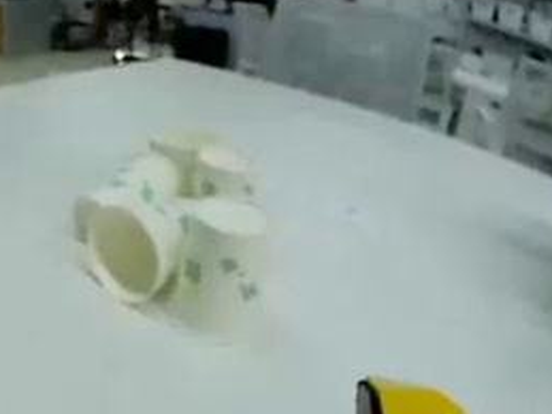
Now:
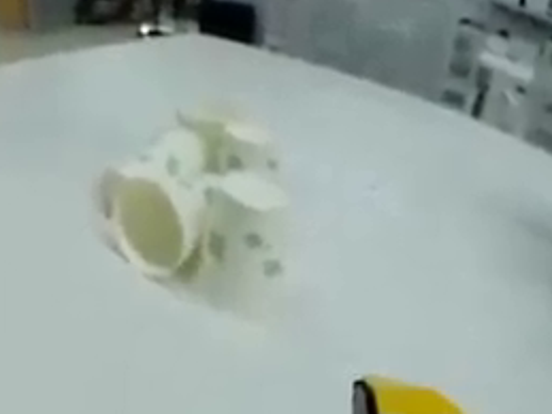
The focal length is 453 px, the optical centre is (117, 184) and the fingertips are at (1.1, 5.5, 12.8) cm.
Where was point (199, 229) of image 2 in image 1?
[174, 256]
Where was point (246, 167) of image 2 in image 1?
[221, 192]
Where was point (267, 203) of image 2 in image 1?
[243, 228]
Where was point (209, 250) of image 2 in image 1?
[185, 276]
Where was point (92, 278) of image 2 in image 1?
[68, 304]
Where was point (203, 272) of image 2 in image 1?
[179, 296]
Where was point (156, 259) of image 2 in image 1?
[132, 285]
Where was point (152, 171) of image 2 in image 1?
[126, 198]
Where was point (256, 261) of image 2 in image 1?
[233, 285]
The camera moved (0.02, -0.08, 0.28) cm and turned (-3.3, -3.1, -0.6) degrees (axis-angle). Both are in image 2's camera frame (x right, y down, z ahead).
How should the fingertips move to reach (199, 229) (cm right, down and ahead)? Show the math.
Same point in image 1: (174, 256)
Lens distortion: small
Corrected for the turn = (174, 256) rotated by (3.3, 3.1, 0.6) degrees = (198, 231)
Disparity in y = 231 − 229 = 2 px, too small to triangulate
Depth by eye ≈ 30.9 cm
Right of the camera = (x − centre x) × depth / focal length = (199 − 117) × 30.9 / 453 = 5.6 cm
Down from the camera = (y − centre y) × depth / focal length = (229 − 184) × 30.9 / 453 = 3.1 cm
From the fingertips = (right, down, depth) − fingertips = (5.6, 3.1, 30.9) − (1.1, 5.5, 12.8) = (4.5, -2.4, 18.1) cm
If I closed now, would that point be between the fingertips? no
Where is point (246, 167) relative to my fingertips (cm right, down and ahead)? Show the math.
Same point in image 1: (221, 192)
Lens distortion: small
Corrected for the turn = (221, 192) rotated by (3.3, 3.1, 0.6) degrees = (247, 167)
Disparity in x = 247 − 246 = 1 px, too small to triangulate
Depth by eye ≈ 36.1 cm
Right of the camera ≈ 10.5 cm
Down from the camera ≈ -1.4 cm
From the fingertips = (right, down, depth) − fingertips = (10.5, -1.4, 36.1) − (1.1, 5.5, 12.8) = (9.4, -6.9, 23.3) cm
If I closed now, would that point be between the fingertips? no
